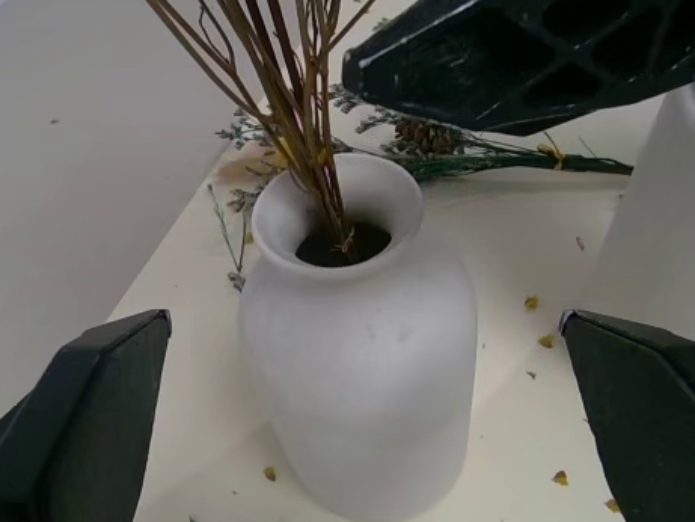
**How far from the camera would you say the grey-green bouquet at [489, 162] is in cm? Tell me briefly.**
Approximately 36.6 centimeters.

**What's the camera's distance to the surface at [454, 383] in cm? Tell me briefly.**
Approximately 18.9 centimeters.

**How far from the camera would you say the surface at [659, 396] is in cm? Tell me briefly.**
The surface at [659, 396] sits about 7.7 centimeters away.

**Which is the more distant of the surface at [397, 462] and the surface at [392, 394]? Tell me briefly.**
The farther one is the surface at [397, 462].

**Say which is more distant from the camera: the surface at [588, 73] or the surface at [400, 205]. Tell me briefly.**
the surface at [400, 205]

**What's the distance from my viewpoint to the surface at [514, 409] in cm? Tell me briefly.**
26.6 centimeters.

**how far is it the surface at [400, 205] to the grey-green bouquet at [489, 162]
Report lengths in cm. Tell me briefly.**
That's roughly 21.4 centimeters.

